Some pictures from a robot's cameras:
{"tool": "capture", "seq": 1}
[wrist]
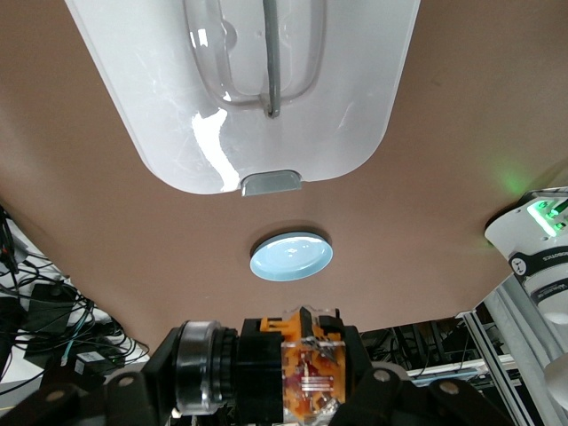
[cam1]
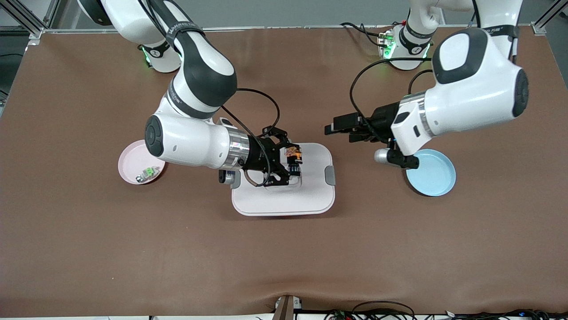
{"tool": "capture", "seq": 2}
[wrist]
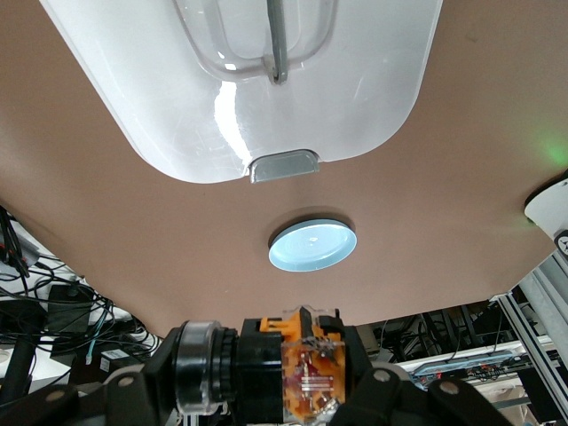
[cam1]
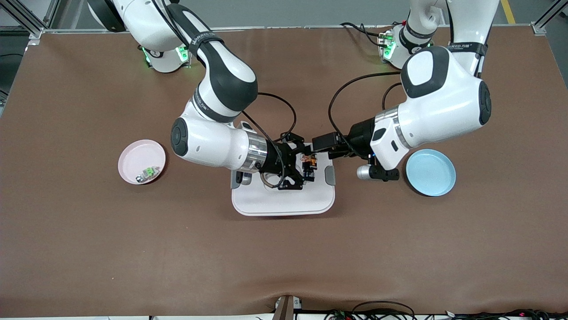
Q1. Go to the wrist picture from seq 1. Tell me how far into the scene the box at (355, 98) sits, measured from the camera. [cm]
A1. That's 30 centimetres.

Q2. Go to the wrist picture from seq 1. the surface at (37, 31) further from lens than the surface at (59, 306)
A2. no

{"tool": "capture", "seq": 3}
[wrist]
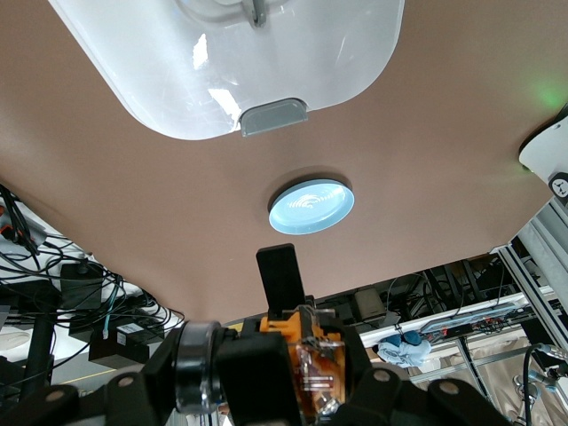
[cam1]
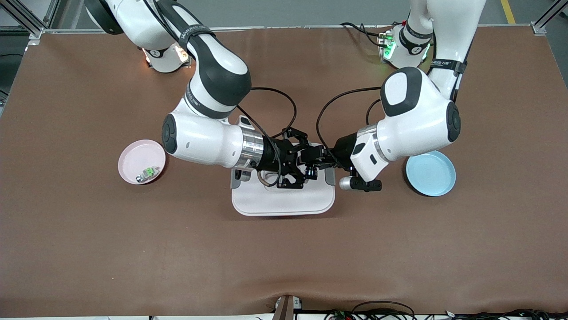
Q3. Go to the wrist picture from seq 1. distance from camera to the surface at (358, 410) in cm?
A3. I'd say 9 centimetres.

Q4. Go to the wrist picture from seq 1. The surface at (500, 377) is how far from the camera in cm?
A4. Roughly 129 centimetres from the viewpoint.

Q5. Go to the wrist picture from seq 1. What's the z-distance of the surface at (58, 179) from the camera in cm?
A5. Around 51 centimetres.

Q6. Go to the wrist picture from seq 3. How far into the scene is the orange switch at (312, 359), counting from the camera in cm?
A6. Depth: 13 centimetres.

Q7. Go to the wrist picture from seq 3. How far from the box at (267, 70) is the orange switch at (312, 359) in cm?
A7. approx 23 centimetres

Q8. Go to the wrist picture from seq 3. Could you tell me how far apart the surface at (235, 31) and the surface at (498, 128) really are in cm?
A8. I'd say 61 centimetres.

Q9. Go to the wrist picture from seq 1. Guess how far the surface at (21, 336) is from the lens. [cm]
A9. 83 centimetres, roughly.

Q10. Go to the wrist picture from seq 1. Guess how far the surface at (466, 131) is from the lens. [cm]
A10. The depth is 56 centimetres.

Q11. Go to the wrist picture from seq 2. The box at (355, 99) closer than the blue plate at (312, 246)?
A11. yes

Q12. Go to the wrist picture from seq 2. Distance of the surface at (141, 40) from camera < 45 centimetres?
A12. yes

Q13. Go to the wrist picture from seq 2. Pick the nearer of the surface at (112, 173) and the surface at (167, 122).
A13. The surface at (167, 122) is nearer the lens.

